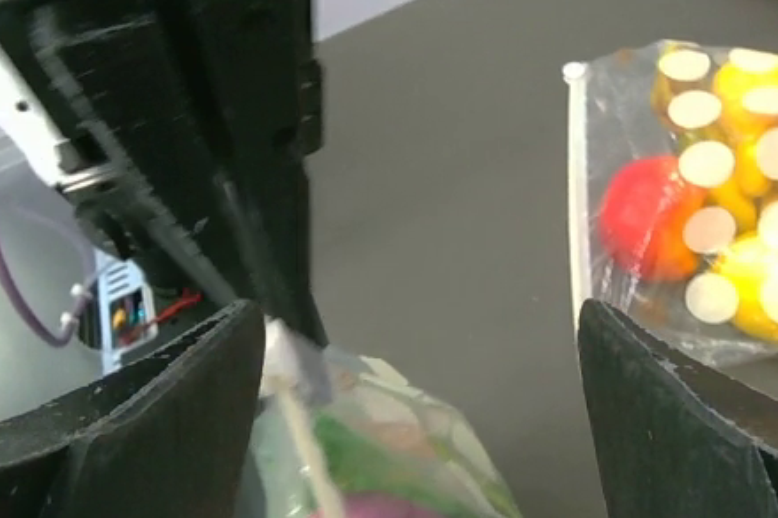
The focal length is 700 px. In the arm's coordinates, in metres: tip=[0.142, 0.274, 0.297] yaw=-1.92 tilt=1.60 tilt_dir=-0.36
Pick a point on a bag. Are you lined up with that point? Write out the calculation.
Bag: at (775, 206)
Going straight down, the gripper lands at: (491, 497)
Error right in the image ~ 0.160 m
Error up in the image ~ 0.183 m
Image right, in the arm's axes = (cos(yaw), sin(yaw)) = (cos(-1.92), sin(-1.92)) = (-0.342, -0.940)
Image up, in the arm's axes = (-sin(yaw), cos(yaw)) = (0.940, -0.342)
Move = error right * image right + error up * image up = 0.160 * (-0.342, -0.940) + 0.183 * (0.940, -0.342) = (0.117, -0.213) m
Goal = tip + move = (0.142, 0.274) + (0.117, -0.213) = (0.259, 0.061) m
Distance to move = sqrt(0.117**2 + (-0.213)**2) = 0.243 m
Lined up (within 0.02 m)? 0.243 >= 0.02, so no
